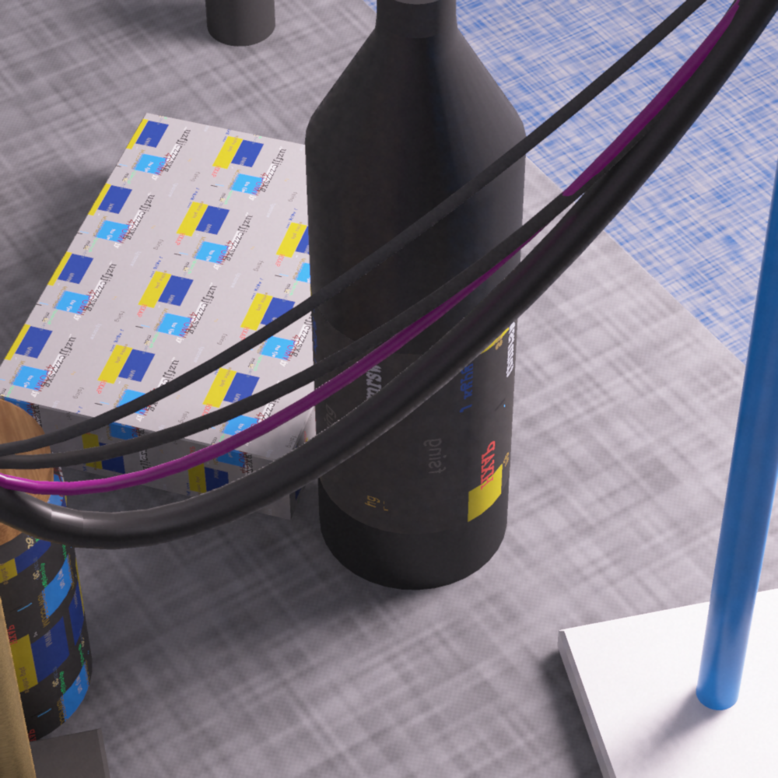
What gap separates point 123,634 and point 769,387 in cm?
34.3

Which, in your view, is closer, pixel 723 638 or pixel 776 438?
pixel 776 438

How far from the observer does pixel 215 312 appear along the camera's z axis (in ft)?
3.774

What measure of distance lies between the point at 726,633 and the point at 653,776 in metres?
0.070

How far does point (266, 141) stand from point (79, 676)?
33.5cm

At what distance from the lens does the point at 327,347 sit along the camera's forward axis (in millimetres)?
998

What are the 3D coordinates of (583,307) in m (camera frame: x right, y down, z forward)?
(0.098, -0.041, 1.210)

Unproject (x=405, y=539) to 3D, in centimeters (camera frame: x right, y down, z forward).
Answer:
(0.7, 6.7, 106.0)

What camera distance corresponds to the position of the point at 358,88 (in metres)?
0.912

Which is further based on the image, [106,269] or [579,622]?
[106,269]

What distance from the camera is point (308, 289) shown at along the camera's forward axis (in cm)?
116.1

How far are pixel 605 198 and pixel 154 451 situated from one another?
1.237 ft

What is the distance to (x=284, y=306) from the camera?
1153 millimetres

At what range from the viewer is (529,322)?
120.2 cm

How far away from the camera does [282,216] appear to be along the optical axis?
1.196 meters

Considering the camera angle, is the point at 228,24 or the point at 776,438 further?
the point at 228,24

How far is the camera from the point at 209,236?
1186 mm
